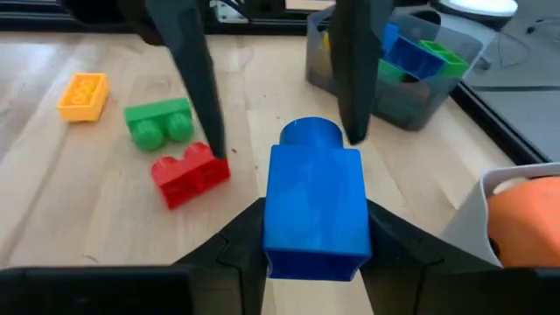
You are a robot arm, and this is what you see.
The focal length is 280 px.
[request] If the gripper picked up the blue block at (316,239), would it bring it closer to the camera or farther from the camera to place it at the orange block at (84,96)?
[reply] farther
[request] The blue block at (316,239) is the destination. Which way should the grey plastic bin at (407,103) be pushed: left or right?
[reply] left
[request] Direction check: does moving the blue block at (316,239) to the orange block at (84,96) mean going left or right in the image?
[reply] left
